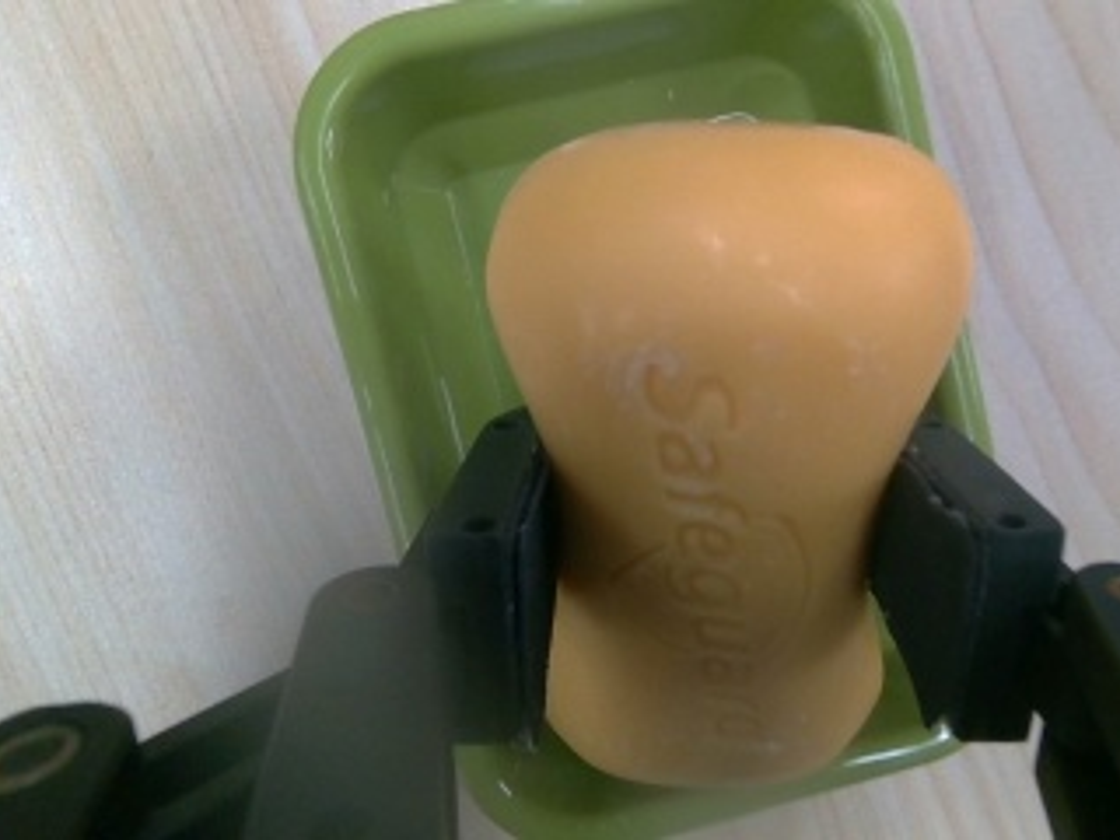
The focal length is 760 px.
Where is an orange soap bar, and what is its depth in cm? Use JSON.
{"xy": [733, 257], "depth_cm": 6.8}
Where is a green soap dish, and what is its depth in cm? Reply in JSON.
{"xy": [470, 82], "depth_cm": 11.9}
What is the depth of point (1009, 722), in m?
0.074
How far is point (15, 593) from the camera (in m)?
0.143
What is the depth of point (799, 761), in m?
0.089
